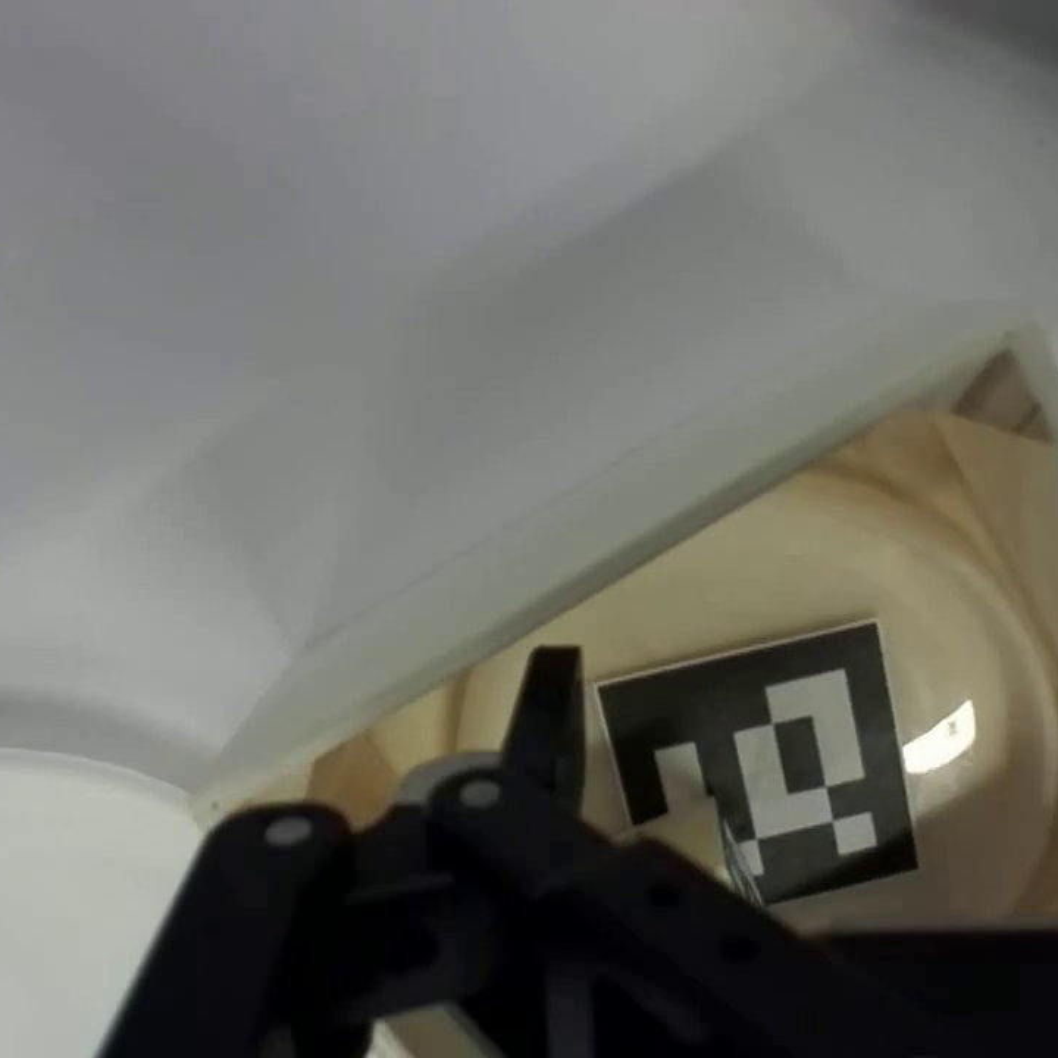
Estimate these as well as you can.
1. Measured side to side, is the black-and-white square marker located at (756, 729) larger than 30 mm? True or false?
True
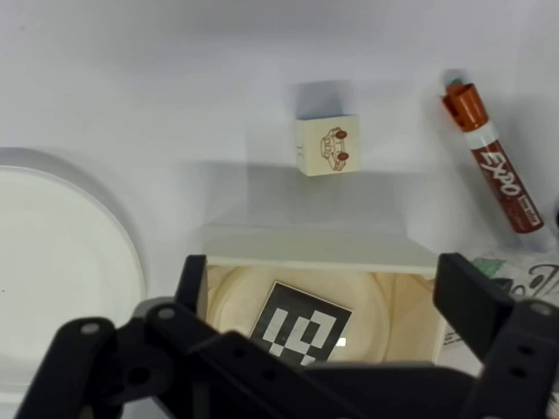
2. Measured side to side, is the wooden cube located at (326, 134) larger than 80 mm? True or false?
False
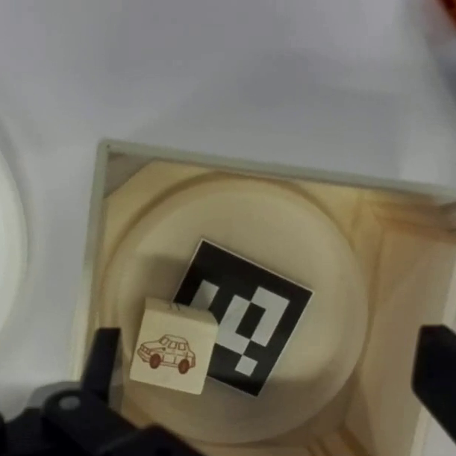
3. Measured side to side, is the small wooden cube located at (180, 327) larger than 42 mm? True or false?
False
